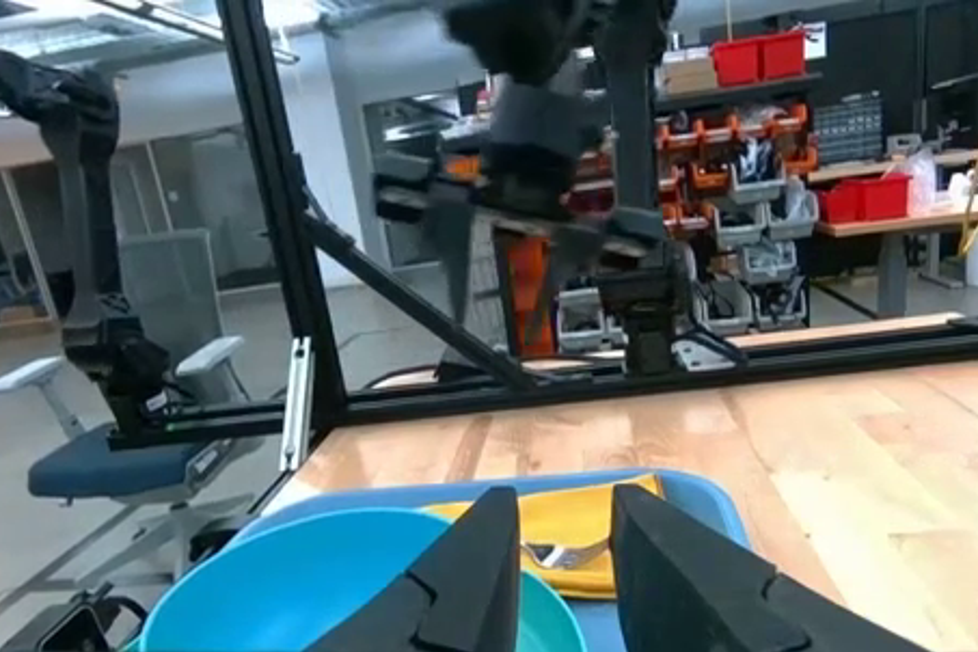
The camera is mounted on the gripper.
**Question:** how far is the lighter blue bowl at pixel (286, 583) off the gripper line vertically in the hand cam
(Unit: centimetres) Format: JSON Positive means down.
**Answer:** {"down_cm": 17.3}

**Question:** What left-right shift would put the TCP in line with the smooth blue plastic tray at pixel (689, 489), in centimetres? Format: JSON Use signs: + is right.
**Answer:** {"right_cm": 12.4}

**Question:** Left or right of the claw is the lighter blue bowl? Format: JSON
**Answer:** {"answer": "left"}

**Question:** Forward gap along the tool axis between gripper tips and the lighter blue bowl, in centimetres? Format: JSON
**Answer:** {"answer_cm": 22.0}

